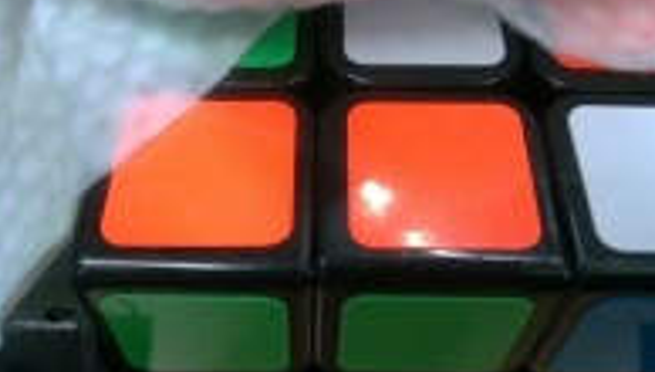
Along the viewing direction, how far away is the surface at (42, 133)? Answer in cm.
7.1

Along the viewing direction, how far away is the surface at (595, 136)? Answer in cm.
6.6

Along the viewing direction, how far away is the surface at (636, 76)? Answer in cm.
7.1

Along the viewing direction, how far away is the surface at (292, 211)? Answer in cm.
6.2

Along the viewing direction, how far away is the surface at (261, 42)? Answer in cm.
7.3

Along the viewing direction, how far away is the surface at (386, 147)? Answer in cm.
6.5

